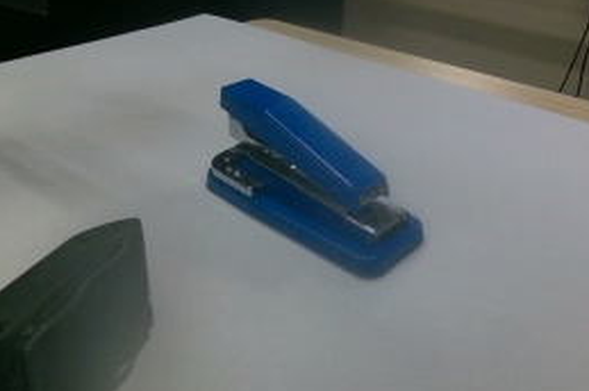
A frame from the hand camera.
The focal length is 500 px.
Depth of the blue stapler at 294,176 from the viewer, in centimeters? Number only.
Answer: 26.9
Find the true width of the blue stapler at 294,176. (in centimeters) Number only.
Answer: 5.7
